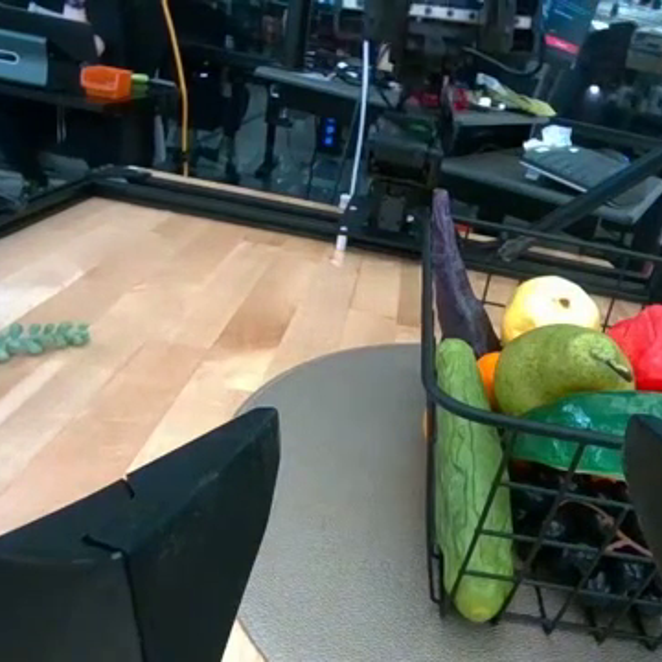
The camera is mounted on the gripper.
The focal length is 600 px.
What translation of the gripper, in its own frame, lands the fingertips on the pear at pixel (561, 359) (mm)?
right by 76 millimetres, down by 65 millimetres, forward by 200 millimetres
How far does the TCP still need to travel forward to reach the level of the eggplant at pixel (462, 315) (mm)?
about 322 millimetres
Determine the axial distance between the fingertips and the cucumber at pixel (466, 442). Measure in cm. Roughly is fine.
about 19 centimetres
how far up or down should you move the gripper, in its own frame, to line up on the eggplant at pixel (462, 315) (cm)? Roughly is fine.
down by 8 centimetres
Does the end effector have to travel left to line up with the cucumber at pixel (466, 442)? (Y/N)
N
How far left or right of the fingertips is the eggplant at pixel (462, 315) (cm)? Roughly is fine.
right by 3 centimetres
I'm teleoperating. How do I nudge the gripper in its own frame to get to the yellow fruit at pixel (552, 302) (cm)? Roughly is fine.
right by 10 centimetres, down by 7 centimetres, forward by 32 centimetres
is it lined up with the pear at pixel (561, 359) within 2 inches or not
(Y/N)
N
